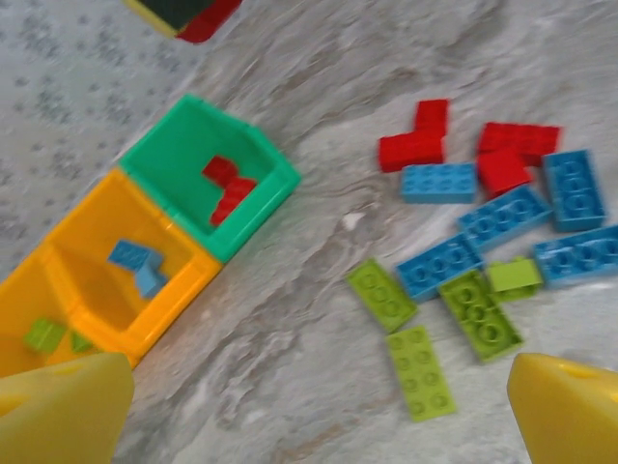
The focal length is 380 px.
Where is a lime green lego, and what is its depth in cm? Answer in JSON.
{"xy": [419, 372], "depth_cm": 27.9}
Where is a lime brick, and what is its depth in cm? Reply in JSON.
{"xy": [492, 335], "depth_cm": 27.3}
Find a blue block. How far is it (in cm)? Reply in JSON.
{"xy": [505, 217], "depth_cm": 30.8}
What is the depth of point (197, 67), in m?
0.62
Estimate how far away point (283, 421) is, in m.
0.32
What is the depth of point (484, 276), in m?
0.30
